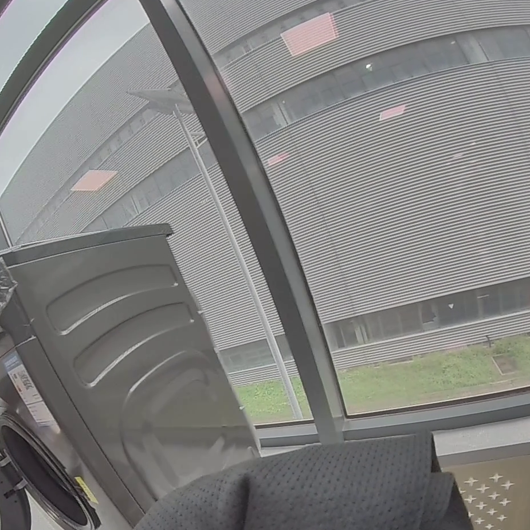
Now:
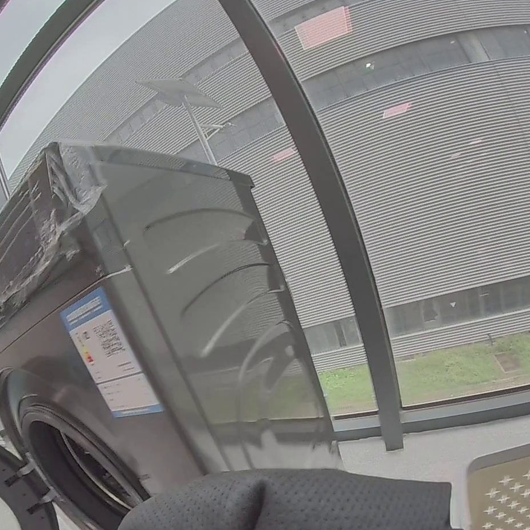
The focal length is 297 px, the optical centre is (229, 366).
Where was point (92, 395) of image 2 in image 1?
[26, 411]
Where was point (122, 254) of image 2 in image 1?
[29, 328]
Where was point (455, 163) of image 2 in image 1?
[388, 185]
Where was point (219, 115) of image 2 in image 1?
[171, 149]
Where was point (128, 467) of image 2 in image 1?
[57, 460]
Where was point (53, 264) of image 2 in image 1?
out of view
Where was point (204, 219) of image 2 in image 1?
[104, 282]
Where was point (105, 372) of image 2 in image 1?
[27, 398]
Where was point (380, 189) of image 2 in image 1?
[315, 214]
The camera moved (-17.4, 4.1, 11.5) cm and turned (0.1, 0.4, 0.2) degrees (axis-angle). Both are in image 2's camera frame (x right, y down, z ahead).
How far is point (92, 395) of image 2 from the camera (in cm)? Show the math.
Same point in image 1: (26, 411)
Lens distortion: too large to triangulate
Estimated depth: about 27.8 cm
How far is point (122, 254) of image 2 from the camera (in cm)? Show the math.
Same point in image 1: (29, 328)
Lens distortion: too large to triangulate
Estimated depth: about 21.9 cm
